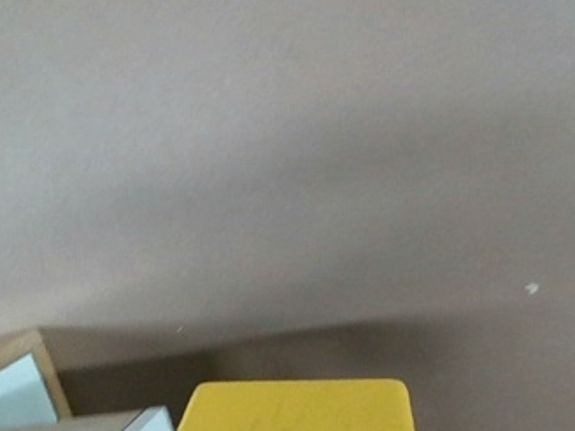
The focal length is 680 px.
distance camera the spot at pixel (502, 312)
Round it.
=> 0.34 m.
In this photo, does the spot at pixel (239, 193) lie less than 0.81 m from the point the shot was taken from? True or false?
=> True.
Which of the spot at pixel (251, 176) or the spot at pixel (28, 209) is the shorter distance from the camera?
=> The spot at pixel (251, 176).
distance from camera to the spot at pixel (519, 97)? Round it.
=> 0.31 m.
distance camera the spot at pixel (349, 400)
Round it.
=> 0.14 m.
